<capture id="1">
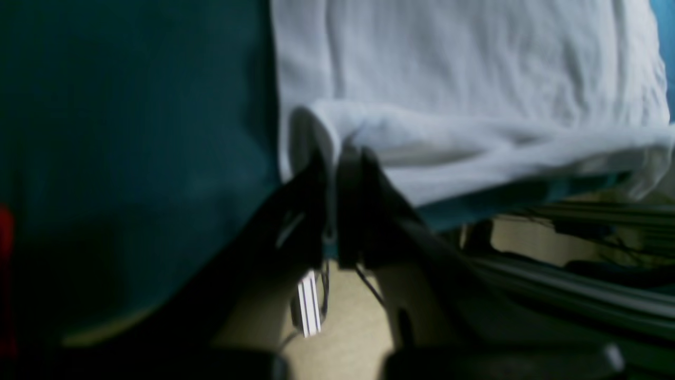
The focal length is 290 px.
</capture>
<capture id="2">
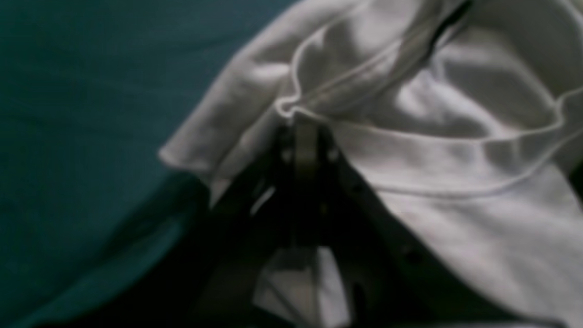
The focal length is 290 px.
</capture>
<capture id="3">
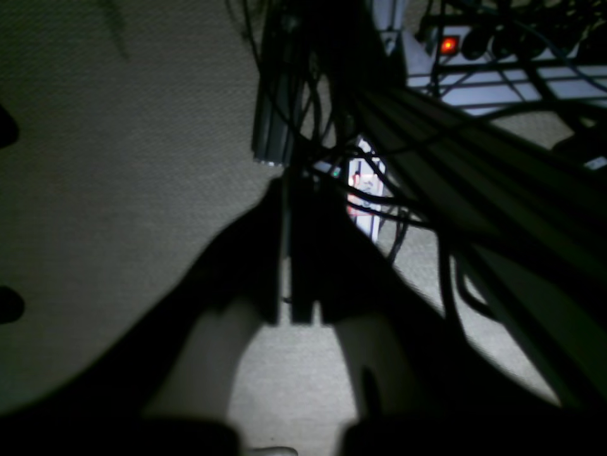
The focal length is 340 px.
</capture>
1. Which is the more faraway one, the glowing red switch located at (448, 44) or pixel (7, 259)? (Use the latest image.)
pixel (7, 259)
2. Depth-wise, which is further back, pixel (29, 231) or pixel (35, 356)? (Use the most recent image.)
pixel (35, 356)
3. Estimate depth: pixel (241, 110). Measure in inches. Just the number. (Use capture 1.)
5.4
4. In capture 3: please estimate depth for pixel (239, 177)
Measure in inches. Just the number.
25.3
